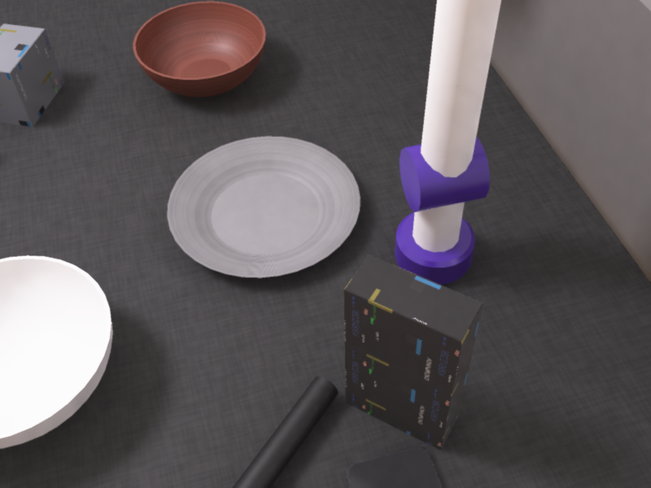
less depth (the plate @ column 264, row 206 vs the bowl @ column 200, row 47): The plate
the box @ column 26, row 74 z distance from camera: 35.5 in
depth to the spot at column 267, row 373: 27.6 in
camera range to the spot at column 325, row 156: 33.7 in
further back: the spot at column 447, row 365 or the spot at column 235, row 177: The spot at column 235, row 177
camera depth of the spot at column 490, row 412: 26.3 in
the spot at column 473, row 172 depth (from camera): 26.2 in
the spot at column 271, row 455 camera depth: 24.5 in
